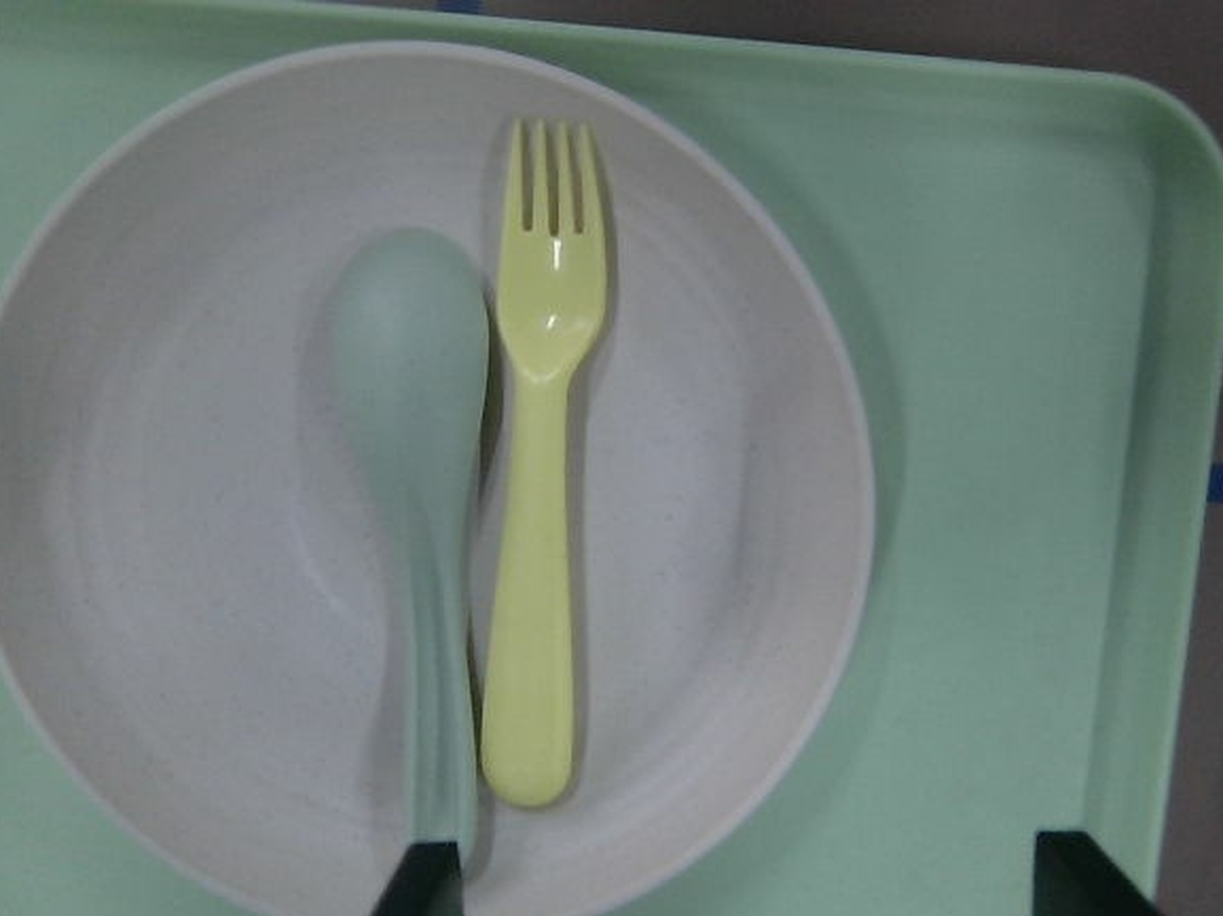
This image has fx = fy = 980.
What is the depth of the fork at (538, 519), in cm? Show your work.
Real span ≈ 16.1 cm
Endpoints: (523, 804), (560, 124)
Span in pixels = √((560 − 523)² + (804 − 124)²) = 681 px
Distance from the camera = focal length × real span ÷ span in pixels = 980 × 16.1 ÷ 681 = 23.2 cm
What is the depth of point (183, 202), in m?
0.217
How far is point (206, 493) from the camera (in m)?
0.237
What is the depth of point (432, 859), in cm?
13.9
